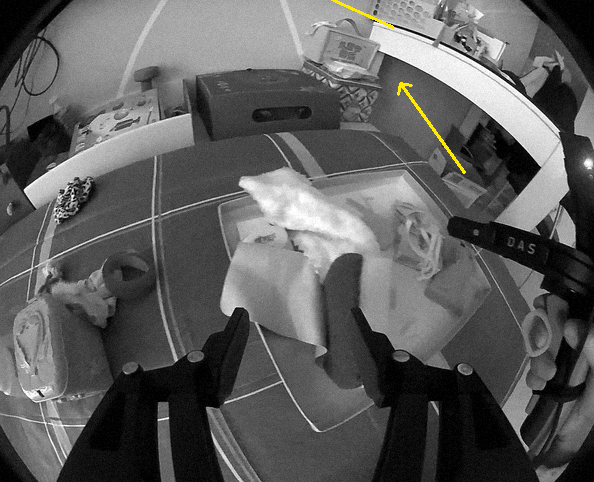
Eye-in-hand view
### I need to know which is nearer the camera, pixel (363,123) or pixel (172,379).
pixel (172,379)

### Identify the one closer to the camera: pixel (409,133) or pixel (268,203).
pixel (268,203)

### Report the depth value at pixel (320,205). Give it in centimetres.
21.2

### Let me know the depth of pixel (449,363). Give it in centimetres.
20.1

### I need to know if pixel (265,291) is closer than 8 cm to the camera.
Nope

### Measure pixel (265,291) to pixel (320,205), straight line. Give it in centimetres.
9.4

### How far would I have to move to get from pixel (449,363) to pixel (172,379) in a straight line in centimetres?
27.8

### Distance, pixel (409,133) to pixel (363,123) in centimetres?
67.2

